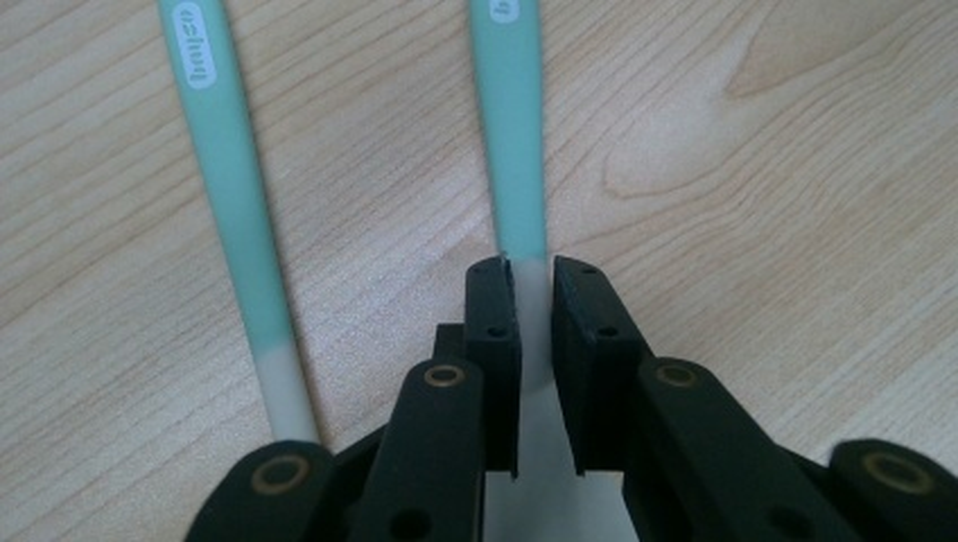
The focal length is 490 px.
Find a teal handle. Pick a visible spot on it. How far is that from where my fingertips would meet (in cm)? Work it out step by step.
Where the fingertips would meet: pixel (524, 299), depth ≈ 11.2 cm
Teal handle: pixel (507, 35), depth ≈ 12.0 cm
Forward = object depth - fingertip depth = 12.0 - 11.2 = 0.8 cm
Right of the fingertips ≈ -0.3 cm
Down from the fingertips ≈ -6.5 cm
Straight-line distance = sqrt(forward^2 + right^2 + down^2) = sqrt(0.8^2 + (-0.3)^2 + (-6.5)^2) = 6.6 cm
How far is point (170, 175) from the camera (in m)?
0.117
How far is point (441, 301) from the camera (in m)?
0.112
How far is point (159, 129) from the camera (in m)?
0.119
